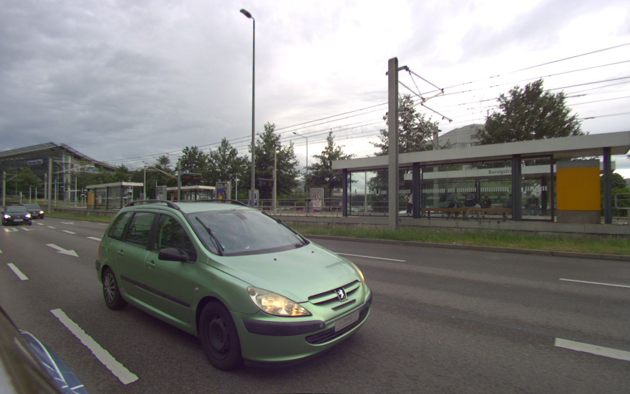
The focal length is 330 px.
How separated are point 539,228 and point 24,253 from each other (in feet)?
56.2

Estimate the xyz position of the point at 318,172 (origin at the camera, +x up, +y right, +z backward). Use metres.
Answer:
(3.11, 1.18, -45.20)

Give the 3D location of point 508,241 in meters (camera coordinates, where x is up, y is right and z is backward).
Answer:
(-1.35, 6.08, -10.07)

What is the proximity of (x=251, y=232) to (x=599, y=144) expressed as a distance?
1104 cm

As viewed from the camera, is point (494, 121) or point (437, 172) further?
point (494, 121)

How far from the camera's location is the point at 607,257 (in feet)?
25.8

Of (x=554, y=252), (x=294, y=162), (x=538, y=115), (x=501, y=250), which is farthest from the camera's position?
(x=294, y=162)

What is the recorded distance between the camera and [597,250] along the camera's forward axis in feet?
27.0

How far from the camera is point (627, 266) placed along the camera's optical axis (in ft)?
22.8

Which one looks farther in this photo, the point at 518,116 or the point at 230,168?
the point at 230,168

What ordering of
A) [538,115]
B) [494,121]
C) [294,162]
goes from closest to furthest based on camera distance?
[538,115], [494,121], [294,162]

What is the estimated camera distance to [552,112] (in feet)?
100

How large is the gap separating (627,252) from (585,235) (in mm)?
2295

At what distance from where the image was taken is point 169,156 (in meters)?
68.3

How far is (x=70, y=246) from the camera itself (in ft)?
42.2

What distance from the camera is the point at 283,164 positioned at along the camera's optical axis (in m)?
50.8

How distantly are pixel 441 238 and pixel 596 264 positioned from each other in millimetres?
4119

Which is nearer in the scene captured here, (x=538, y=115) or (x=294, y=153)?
(x=538, y=115)

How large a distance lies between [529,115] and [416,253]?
88.8ft

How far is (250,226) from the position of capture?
491 centimetres

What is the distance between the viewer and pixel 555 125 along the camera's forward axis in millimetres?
28789

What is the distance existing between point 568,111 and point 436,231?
2665cm

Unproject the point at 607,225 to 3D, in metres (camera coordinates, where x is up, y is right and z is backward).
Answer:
(-0.87, 8.88, -9.76)
